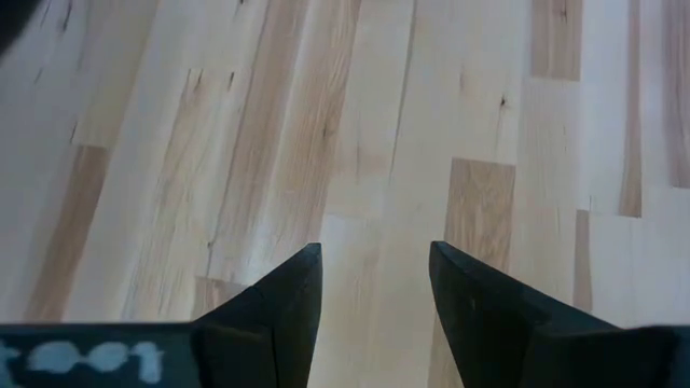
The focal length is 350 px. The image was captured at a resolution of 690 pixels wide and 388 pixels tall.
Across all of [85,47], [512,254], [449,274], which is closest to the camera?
[449,274]

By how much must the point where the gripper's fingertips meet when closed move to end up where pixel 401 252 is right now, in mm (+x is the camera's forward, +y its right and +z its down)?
(137, 28, 20)

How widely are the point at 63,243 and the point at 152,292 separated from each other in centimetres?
8.3

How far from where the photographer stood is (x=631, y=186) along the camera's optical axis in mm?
247

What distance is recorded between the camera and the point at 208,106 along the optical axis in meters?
0.279

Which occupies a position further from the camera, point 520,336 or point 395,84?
point 395,84

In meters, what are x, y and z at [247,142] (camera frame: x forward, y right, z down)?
(0.271, -0.077, -0.042)

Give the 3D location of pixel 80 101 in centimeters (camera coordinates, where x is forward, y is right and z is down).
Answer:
(28.6, -22.1, -7.9)

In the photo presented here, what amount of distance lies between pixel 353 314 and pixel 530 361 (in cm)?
19.1

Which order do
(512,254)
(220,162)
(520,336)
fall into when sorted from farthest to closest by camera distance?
1. (220,162)
2. (512,254)
3. (520,336)

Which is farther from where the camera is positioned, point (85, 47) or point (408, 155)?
point (85, 47)

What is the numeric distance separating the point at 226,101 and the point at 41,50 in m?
0.175

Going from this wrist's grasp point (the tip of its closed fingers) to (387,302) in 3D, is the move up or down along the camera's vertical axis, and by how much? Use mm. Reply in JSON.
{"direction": "down", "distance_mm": 53}

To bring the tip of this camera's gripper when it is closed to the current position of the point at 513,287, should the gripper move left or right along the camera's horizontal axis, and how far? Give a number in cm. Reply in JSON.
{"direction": "right", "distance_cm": 2.5}

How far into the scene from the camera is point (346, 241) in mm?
251

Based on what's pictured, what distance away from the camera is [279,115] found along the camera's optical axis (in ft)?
0.899

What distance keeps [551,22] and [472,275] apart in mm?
287

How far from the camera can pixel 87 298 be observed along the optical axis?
25.2 cm

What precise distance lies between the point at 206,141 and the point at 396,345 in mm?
206

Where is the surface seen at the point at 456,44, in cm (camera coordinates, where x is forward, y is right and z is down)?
(27.8, 8.7, -12.2)

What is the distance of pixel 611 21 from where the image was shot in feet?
0.902

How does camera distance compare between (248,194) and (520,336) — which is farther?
(248,194)

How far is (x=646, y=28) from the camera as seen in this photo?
0.892 ft

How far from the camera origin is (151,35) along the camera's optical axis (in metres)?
0.296

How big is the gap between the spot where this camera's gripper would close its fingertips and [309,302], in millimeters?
33

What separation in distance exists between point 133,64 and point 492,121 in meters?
0.296

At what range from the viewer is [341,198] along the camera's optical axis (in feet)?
0.845
